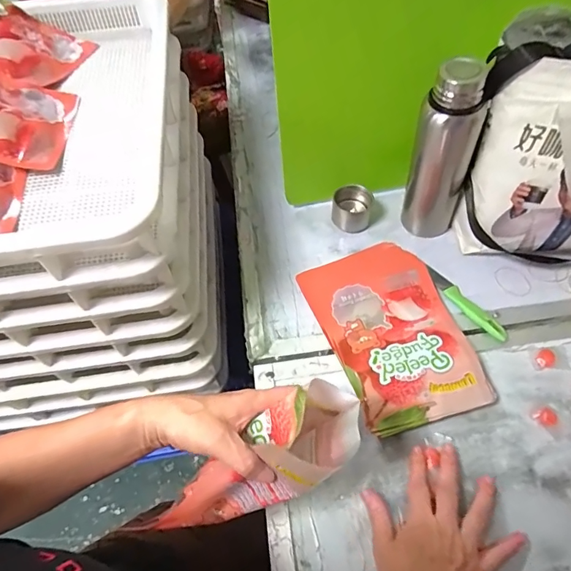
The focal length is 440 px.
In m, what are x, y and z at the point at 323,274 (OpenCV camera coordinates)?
(0.057, -0.016, 0.655)

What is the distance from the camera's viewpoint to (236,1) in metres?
1.112

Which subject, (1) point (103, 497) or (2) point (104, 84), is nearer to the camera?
(2) point (104, 84)

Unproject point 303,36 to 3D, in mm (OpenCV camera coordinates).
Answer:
(24, -324, 573)

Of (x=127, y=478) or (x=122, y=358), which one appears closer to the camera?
(x=122, y=358)

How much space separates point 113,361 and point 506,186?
0.567m

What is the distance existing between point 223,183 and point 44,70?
1.684ft

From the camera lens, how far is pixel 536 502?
47.1cm

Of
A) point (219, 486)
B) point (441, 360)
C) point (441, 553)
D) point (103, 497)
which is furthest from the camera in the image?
point (103, 497)

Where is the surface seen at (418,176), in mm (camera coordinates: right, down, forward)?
(189, -155, 623)

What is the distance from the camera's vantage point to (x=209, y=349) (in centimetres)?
65.6

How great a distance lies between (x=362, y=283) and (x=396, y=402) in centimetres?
18.3

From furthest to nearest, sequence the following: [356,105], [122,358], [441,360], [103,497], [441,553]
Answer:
[103,497]
[356,105]
[122,358]
[441,360]
[441,553]

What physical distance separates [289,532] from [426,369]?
0.240 metres

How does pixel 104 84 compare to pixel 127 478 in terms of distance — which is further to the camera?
pixel 127 478

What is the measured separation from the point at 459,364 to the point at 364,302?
149 mm

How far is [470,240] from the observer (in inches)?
25.43

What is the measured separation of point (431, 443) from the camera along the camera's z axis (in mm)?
509

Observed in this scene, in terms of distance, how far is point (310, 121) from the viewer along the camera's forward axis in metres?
0.678

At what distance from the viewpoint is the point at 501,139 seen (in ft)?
1.764

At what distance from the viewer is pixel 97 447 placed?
0.387 meters

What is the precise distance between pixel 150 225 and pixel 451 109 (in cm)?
36.4

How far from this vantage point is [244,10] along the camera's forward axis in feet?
3.665
